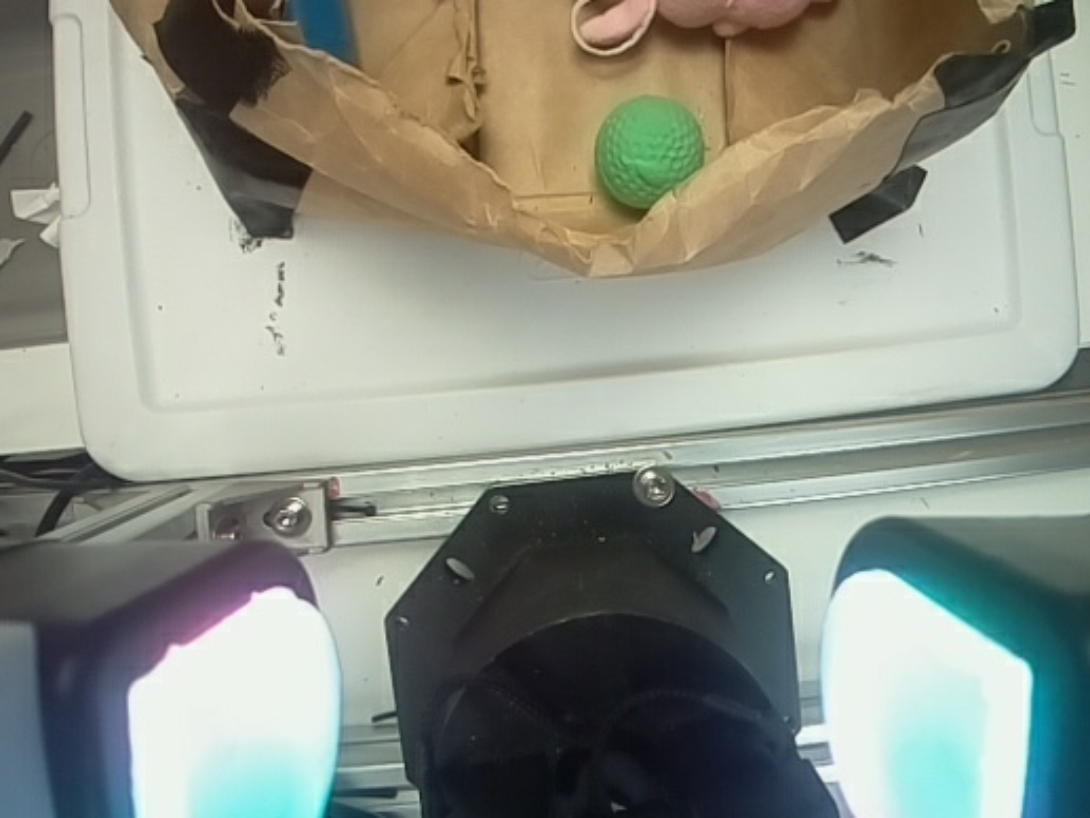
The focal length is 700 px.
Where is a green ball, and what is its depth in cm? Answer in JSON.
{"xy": [652, 148], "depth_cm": 25.2}
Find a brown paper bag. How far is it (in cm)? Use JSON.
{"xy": [473, 108], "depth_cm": 27.1}
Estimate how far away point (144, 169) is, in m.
0.30
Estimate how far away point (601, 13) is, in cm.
27.5
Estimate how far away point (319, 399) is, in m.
0.29
